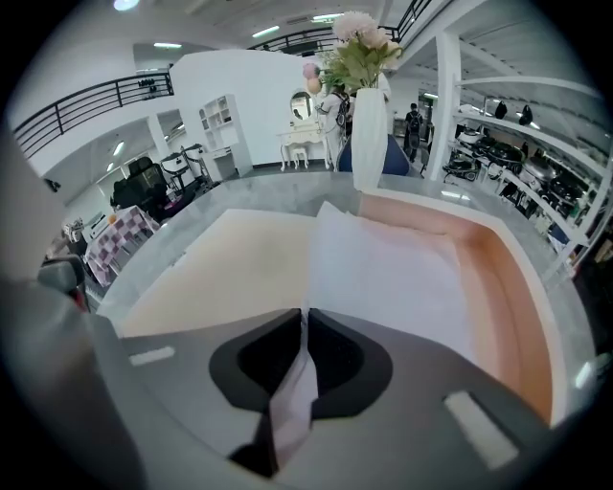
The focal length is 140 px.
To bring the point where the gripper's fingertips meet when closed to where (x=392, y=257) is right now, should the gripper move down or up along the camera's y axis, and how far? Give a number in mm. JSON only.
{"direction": "up", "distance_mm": 34}

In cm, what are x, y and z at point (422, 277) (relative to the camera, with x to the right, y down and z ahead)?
(12.1, 3.9, 12.4)

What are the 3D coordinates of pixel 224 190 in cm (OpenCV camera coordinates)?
(-28.1, -16.9, 44.8)

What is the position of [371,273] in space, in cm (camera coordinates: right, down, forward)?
(6.4, 3.3, 13.4)

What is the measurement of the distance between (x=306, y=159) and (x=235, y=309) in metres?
3.169

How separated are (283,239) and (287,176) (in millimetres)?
316

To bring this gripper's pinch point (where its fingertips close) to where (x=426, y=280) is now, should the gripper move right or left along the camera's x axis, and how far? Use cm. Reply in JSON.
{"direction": "right", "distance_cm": 13.1}

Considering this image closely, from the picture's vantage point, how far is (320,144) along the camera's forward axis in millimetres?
2606

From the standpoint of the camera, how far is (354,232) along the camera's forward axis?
0.535 feet

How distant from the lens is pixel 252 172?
3.302m

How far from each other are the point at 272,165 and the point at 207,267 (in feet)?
12.399

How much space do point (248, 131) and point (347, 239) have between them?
158.03 inches

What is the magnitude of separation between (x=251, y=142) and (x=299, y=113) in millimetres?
1392

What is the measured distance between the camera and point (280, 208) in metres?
0.299

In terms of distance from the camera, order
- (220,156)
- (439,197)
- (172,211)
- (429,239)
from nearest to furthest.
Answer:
(429,239) < (439,197) < (172,211) < (220,156)

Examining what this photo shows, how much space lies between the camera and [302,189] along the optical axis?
0.362m

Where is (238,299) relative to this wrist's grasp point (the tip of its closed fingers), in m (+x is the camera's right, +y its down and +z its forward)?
(-0.072, 0.016, 0.046)

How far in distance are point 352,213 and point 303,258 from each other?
5.13 inches

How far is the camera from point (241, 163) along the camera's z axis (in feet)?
10.187

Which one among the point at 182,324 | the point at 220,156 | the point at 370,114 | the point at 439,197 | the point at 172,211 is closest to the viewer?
the point at 182,324

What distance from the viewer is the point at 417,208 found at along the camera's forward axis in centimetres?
16.0

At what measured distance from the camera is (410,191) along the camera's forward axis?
0.992 feet

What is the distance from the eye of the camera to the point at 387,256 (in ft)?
0.464

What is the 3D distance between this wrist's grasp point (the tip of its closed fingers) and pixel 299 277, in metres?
0.061

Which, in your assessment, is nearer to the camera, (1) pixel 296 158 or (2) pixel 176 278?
(2) pixel 176 278

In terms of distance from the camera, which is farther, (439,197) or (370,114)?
(439,197)

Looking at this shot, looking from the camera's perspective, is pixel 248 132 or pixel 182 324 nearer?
pixel 182 324
